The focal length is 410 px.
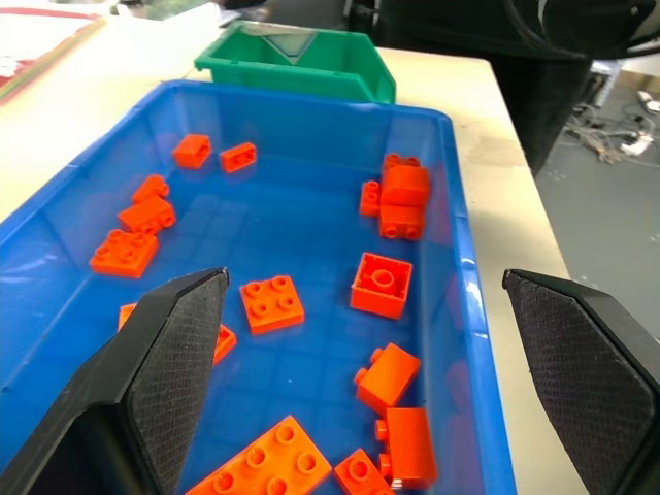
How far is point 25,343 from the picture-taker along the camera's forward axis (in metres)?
0.207

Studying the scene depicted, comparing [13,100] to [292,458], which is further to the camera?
[13,100]

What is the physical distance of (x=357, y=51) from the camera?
17.05 inches

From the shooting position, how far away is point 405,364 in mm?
207

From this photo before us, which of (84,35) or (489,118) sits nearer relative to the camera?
(489,118)

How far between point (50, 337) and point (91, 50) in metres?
0.513

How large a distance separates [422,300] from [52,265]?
21.1 cm

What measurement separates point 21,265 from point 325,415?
0.554 ft

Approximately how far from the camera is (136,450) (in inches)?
2.29

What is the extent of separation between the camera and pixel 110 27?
24.96 inches

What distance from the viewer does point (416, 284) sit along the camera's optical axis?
0.260 meters

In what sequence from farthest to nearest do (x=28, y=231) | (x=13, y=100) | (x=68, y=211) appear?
(x=13, y=100)
(x=68, y=211)
(x=28, y=231)

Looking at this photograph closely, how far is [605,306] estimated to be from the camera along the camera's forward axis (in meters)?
0.073

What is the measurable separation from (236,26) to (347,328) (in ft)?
1.139

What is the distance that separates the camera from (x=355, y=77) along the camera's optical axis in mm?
333

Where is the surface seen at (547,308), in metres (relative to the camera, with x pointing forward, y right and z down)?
(0.084, 0.045, 0.012)

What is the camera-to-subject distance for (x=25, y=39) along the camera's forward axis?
0.530 meters

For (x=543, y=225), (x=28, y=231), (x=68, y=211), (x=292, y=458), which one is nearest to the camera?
(x=292, y=458)

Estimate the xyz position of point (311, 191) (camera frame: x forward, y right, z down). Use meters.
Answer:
(0.329, -0.015, -0.048)

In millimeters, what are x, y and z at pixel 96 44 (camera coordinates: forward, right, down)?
(577, -339, -297)

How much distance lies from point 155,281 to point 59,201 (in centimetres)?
6.9

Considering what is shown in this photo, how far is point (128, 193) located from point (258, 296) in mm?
129

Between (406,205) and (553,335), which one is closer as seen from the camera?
(553,335)
